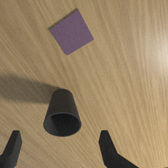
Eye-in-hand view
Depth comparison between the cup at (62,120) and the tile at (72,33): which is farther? The cup
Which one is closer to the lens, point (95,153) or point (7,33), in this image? Point (7,33)
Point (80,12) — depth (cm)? 23.6 cm
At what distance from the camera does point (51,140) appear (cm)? 43.7 cm
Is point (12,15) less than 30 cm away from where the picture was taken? Yes
